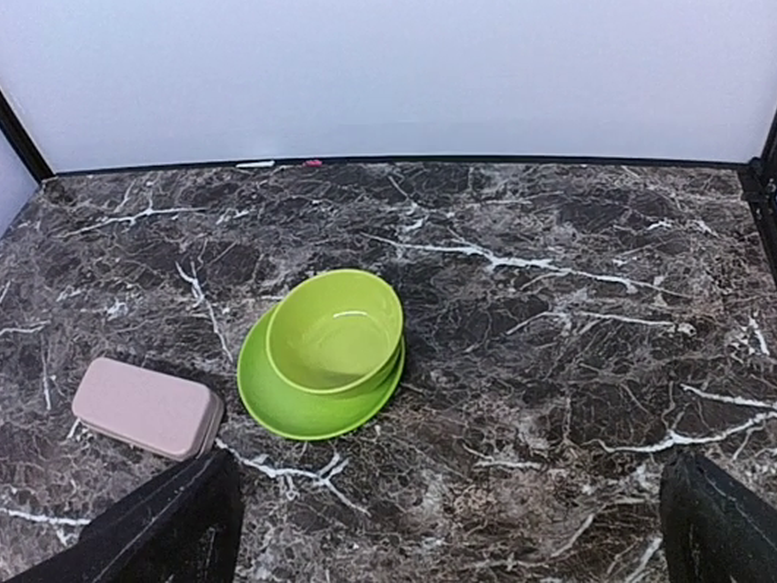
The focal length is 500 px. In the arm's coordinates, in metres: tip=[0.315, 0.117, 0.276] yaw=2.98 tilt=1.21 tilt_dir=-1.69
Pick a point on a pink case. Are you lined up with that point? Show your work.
Pink case: at (161, 413)
Going straight down, the gripper lands at: (489, 579)
Error right in the image ≈ -0.272 m
Error up in the image ≈ 0.110 m
Image right, in the arm's axes = (cos(yaw), sin(yaw)) = (cos(2.98), sin(2.98)) = (-0.987, 0.161)
Image up, in the arm's axes = (-sin(yaw), cos(yaw)) = (-0.161, -0.987)
Move = error right × image right + error up × image up = -0.272 × (-0.987, 0.161) + 0.110 × (-0.161, -0.987) = (0.251, -0.152) m
New position = tip + move = (0.315, 0.117) + (0.251, -0.152) = (0.566, -0.035) m
Distance to move = √(0.251² + (-0.152)²) = 0.293 m
Lined up (within 0.02 m)? 0.293 ≥ 0.02, so no
